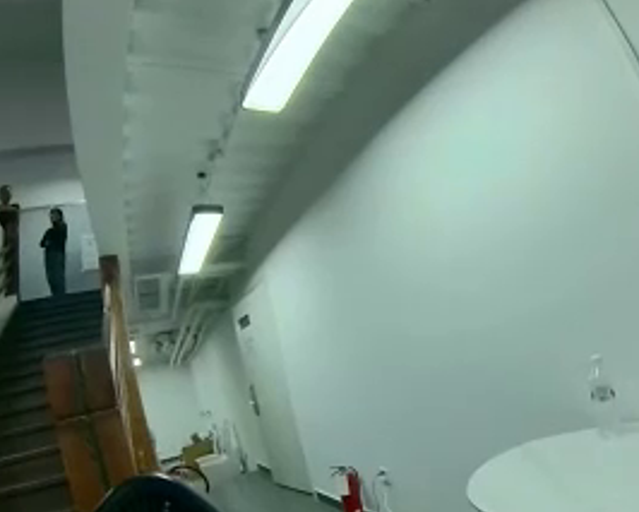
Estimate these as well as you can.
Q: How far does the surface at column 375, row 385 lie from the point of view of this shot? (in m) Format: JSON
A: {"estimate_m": 1.820}
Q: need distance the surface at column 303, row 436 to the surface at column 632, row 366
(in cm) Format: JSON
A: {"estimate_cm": 251.6}
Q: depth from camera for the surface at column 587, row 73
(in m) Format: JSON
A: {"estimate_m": 0.881}
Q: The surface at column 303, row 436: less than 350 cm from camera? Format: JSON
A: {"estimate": true}
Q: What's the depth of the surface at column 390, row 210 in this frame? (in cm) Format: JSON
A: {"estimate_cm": 170.2}
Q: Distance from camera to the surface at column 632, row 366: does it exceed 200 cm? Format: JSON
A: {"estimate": false}
